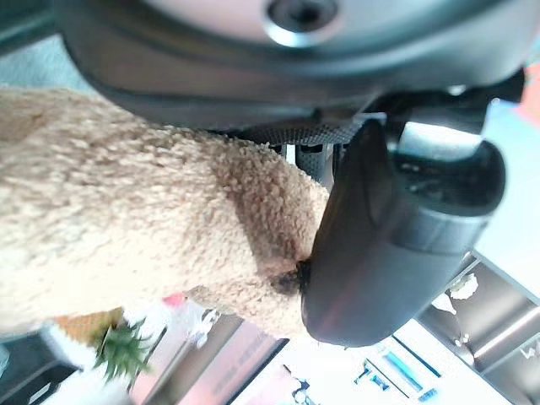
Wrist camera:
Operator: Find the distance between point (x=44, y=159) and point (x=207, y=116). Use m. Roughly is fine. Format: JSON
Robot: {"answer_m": 0.05}
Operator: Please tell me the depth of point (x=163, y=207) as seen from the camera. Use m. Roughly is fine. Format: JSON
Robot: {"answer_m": 0.08}
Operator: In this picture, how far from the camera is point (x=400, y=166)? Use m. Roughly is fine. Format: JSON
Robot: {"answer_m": 0.06}
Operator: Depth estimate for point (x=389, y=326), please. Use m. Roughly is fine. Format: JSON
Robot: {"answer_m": 0.08}
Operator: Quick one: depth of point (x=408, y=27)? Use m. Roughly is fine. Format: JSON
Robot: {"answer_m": 0.04}
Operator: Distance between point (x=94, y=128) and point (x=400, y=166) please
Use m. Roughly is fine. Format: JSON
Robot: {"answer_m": 0.09}
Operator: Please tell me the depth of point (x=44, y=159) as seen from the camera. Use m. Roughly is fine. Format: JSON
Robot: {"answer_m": 0.08}
